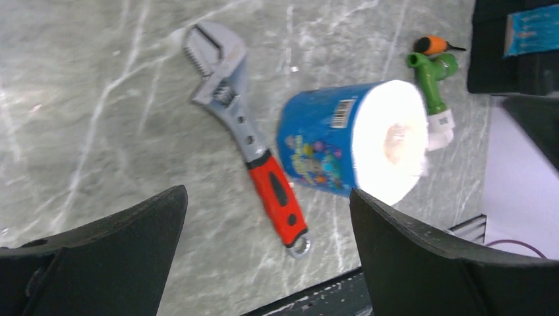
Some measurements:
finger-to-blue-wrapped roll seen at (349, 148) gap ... 9.1 cm
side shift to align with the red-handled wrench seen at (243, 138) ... left: 2.7 cm
